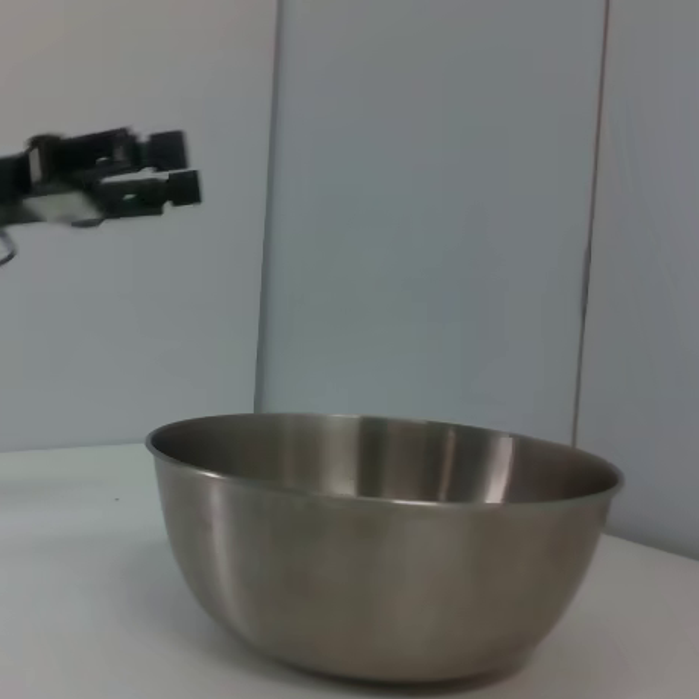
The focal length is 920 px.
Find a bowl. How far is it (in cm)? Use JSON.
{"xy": [363, 547], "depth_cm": 35.1}
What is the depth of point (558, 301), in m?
0.72
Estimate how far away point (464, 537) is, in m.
0.35
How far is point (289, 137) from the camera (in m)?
0.98
